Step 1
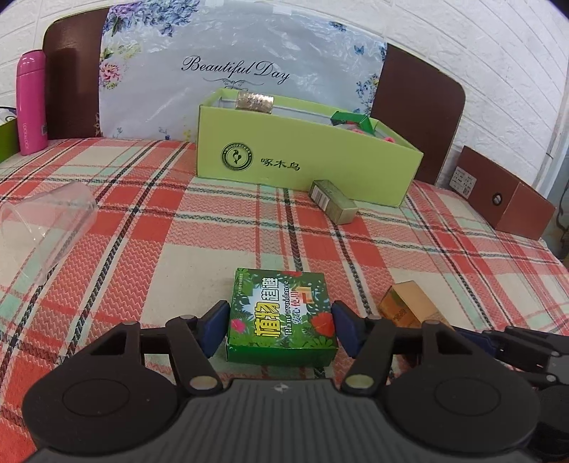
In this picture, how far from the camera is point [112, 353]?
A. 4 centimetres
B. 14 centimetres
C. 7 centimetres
C
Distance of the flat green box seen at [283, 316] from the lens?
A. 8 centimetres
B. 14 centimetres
B
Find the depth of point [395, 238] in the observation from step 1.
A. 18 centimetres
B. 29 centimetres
B
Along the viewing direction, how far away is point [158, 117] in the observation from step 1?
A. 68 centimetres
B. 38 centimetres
B
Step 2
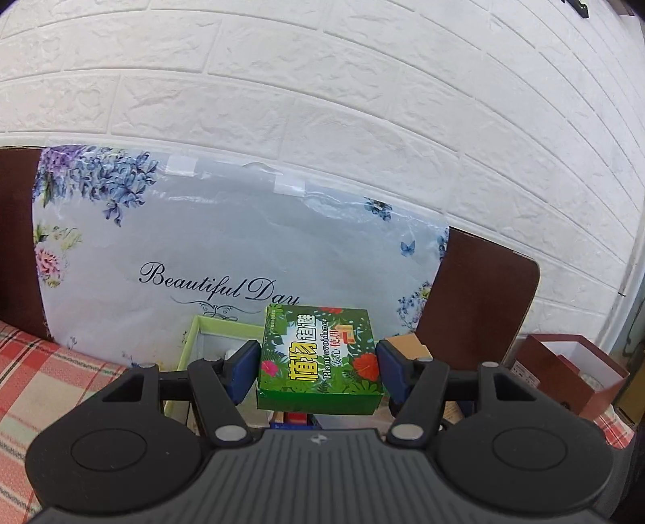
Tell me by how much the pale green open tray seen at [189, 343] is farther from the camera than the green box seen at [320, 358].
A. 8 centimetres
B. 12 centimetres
B
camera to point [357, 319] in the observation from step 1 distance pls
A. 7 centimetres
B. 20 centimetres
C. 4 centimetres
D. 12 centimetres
D
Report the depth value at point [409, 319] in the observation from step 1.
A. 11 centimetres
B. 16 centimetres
B
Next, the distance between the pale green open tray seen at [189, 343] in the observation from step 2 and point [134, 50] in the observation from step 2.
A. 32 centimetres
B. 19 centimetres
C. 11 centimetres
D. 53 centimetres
A
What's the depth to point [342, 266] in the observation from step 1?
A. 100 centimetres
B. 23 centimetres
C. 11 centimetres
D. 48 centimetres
B
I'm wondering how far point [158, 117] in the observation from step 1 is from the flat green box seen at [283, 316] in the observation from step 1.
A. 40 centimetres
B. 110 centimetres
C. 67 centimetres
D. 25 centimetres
A
